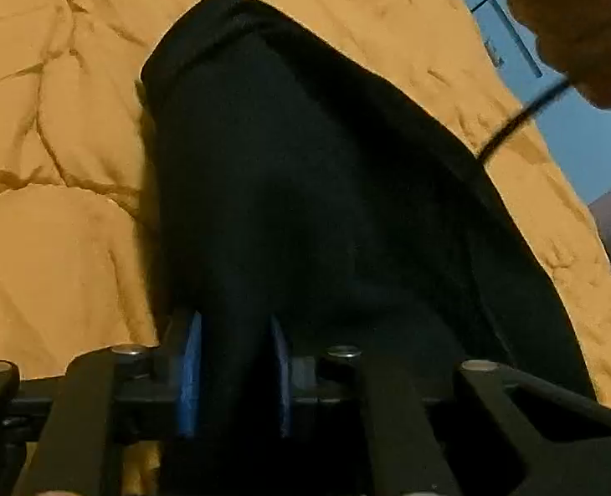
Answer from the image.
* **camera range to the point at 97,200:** 7.0 inches
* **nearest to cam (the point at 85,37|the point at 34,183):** the point at 34,183
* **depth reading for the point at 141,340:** 6.5 inches
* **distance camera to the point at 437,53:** 20.4 inches
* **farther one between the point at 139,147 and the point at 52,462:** the point at 139,147
